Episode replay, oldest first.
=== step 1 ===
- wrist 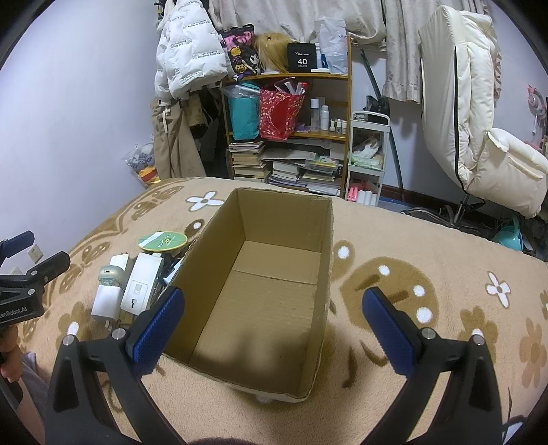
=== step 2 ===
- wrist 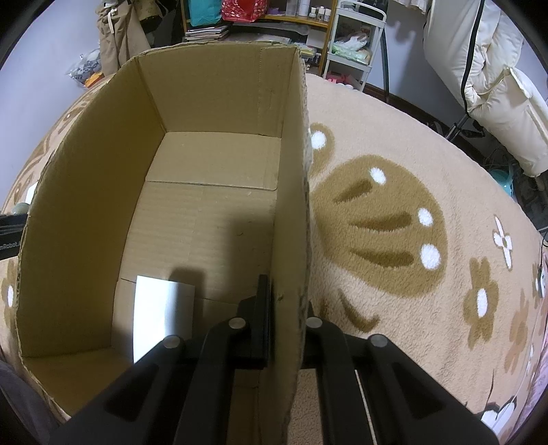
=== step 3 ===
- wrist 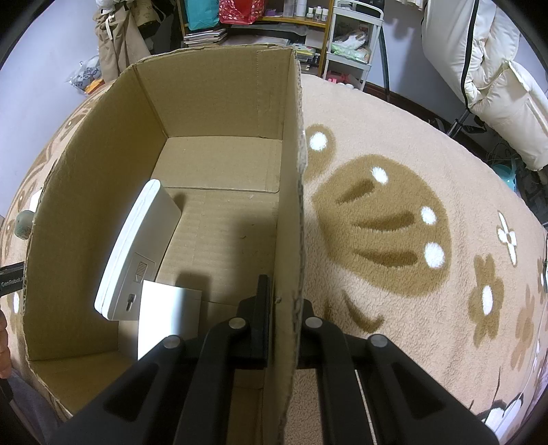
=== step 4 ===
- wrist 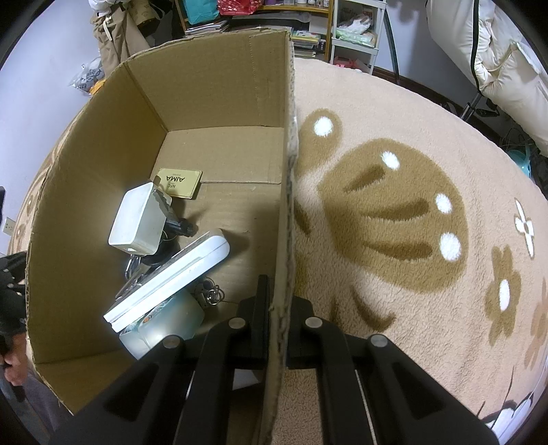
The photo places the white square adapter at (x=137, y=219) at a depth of 12.6 cm.
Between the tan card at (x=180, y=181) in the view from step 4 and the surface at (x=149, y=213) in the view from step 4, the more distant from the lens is the tan card at (x=180, y=181) in the view from step 4.
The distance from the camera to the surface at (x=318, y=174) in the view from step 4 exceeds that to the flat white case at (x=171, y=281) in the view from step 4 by 7.2 cm.
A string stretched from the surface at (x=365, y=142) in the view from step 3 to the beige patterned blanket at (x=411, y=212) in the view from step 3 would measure 10.4 cm.
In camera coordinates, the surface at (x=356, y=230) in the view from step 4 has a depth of 16.5 cm.
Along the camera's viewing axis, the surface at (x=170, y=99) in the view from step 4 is 16.1 cm out.
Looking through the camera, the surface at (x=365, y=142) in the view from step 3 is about 23.2 cm away.
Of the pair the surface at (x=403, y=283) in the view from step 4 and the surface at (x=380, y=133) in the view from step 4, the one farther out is the surface at (x=380, y=133) in the view from step 4.
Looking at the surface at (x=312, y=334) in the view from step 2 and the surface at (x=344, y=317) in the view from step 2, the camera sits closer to the surface at (x=312, y=334) in the view from step 2.
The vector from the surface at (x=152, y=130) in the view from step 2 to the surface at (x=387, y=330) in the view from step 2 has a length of 29.9 cm.
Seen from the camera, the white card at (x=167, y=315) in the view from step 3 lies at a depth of 10.3 cm.
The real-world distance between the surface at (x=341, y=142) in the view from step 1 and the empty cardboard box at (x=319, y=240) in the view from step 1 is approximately 88.2 cm.
